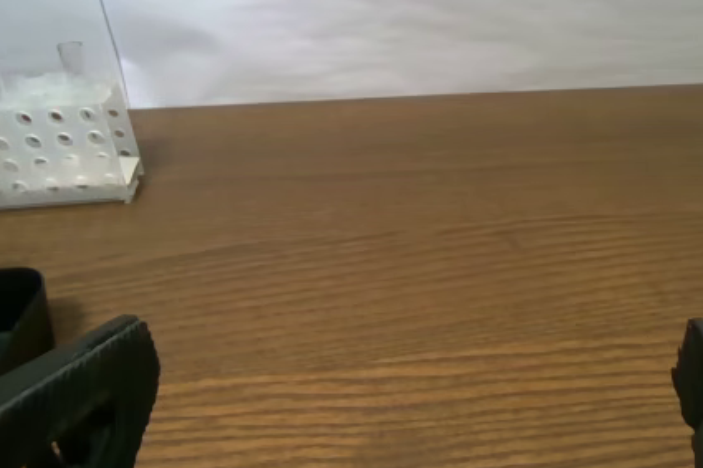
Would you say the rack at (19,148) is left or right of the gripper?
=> left
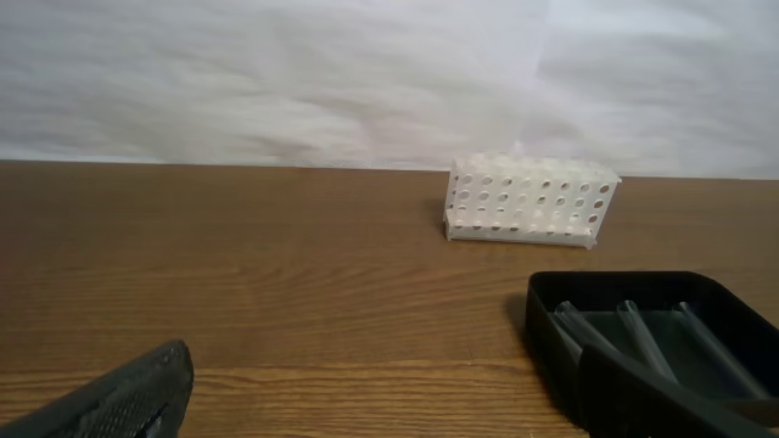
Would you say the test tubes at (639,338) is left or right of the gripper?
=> right
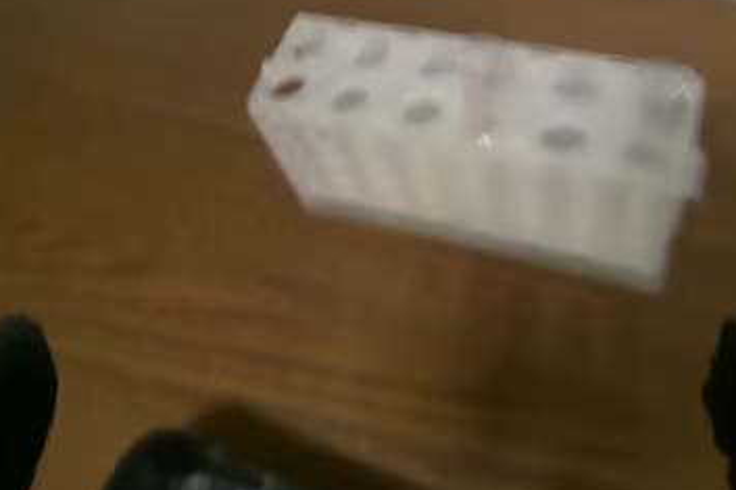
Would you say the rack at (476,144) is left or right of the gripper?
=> right
